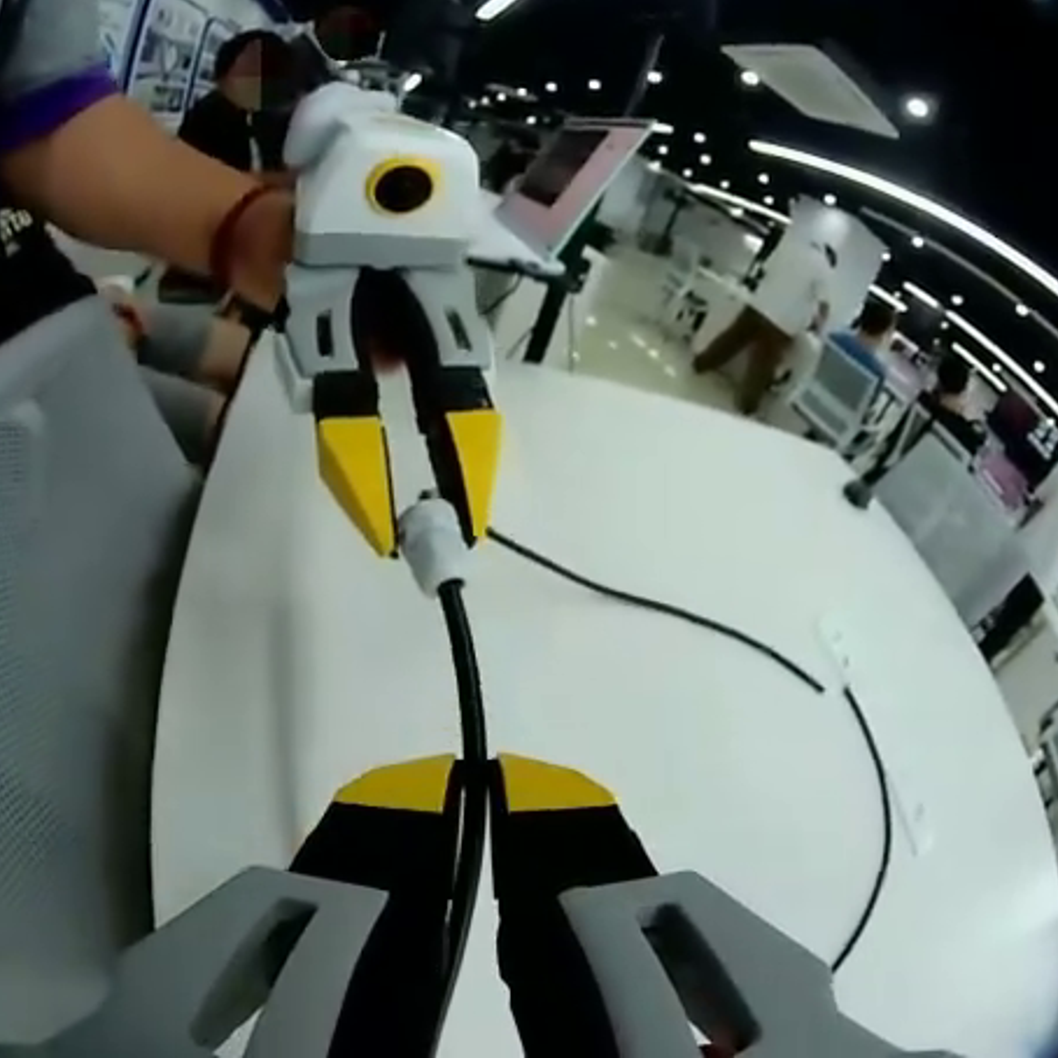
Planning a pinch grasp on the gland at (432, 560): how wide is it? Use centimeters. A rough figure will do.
Something like 2 cm.
